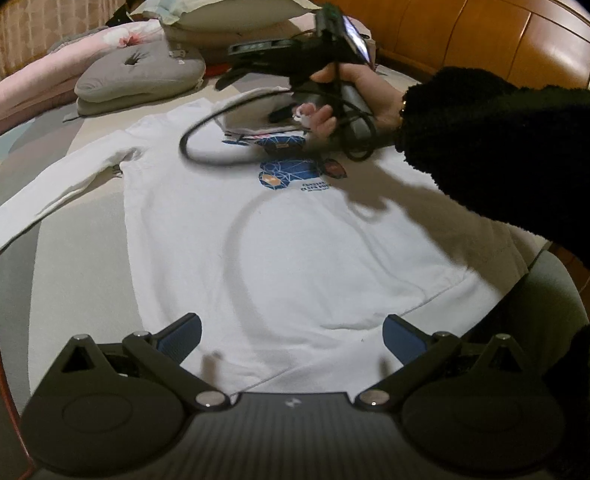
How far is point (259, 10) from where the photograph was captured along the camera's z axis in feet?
1.785

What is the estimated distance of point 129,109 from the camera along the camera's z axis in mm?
456

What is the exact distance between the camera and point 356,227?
10.00 inches

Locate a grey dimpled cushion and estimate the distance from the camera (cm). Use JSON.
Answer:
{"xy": [142, 73], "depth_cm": 43.9}

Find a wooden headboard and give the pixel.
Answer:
(482,38)

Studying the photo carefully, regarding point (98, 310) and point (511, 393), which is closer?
point (511, 393)

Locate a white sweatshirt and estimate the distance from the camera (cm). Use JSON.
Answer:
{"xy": [295, 241], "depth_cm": 23.5}

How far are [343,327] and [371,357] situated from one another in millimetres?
29

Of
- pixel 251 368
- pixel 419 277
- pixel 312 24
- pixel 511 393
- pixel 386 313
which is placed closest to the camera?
pixel 511 393

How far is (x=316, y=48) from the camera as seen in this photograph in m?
0.230

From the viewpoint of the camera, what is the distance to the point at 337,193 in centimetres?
28.9

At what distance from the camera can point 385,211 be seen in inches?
10.87

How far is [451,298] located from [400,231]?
82 millimetres

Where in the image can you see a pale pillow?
[228,12]

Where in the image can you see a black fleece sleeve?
[482,129]

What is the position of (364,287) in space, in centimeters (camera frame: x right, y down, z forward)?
(5.4, 3.7, 20.9)

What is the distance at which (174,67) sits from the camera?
1.569ft

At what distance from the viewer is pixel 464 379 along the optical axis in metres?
0.058

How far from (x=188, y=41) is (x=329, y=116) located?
2.149 ft

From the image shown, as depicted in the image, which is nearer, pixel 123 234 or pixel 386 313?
pixel 386 313

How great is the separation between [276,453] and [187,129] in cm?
42.9

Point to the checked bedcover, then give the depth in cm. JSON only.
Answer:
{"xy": [71, 237], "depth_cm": 21.4}

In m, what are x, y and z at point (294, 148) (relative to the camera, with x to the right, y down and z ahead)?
(-0.001, -0.119, 0.349)
